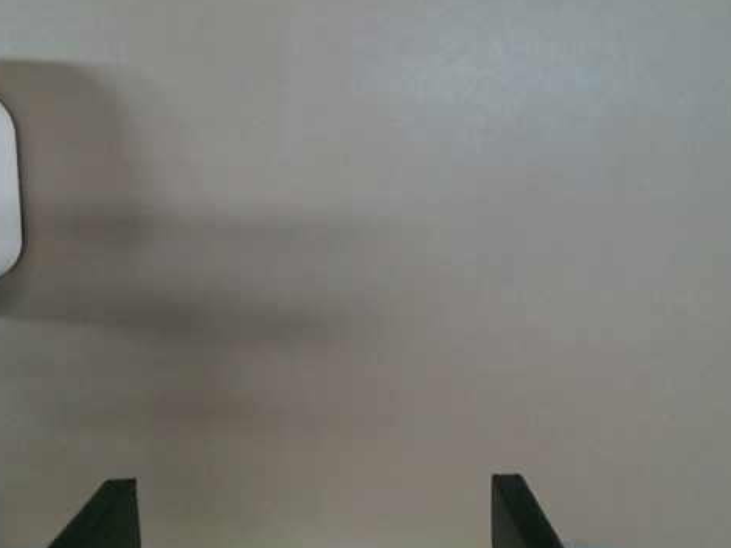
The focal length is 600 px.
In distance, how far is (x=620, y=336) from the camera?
623mm

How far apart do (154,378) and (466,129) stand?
42.7 centimetres

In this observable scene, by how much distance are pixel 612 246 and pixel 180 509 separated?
562 mm

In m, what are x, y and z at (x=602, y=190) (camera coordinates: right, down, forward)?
(0.233, -0.082, 0.591)

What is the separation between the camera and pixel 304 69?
58.0 cm

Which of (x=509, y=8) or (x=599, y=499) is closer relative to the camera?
(x=509, y=8)

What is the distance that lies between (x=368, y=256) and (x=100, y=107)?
0.31 meters

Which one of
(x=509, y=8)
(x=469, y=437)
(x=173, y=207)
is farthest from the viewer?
(x=469, y=437)

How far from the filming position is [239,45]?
578 millimetres

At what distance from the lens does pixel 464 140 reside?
0.59m

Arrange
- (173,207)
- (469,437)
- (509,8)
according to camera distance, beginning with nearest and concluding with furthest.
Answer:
(509,8) → (173,207) → (469,437)

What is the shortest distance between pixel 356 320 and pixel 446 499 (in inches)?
9.09

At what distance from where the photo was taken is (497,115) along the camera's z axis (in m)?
0.58

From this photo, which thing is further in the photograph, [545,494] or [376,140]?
[545,494]

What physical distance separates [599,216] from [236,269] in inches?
14.66

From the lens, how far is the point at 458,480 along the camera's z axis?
0.67 m

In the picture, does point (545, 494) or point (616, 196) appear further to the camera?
point (545, 494)

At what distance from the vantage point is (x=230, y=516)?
0.70 m

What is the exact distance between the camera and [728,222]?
59.1 cm

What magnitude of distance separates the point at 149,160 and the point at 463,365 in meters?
0.39

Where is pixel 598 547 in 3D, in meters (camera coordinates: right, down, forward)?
(0.263, 0.309, 0.680)

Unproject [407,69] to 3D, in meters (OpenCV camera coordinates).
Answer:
(0.040, -0.197, 0.575)

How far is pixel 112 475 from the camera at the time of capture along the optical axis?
2.277 ft
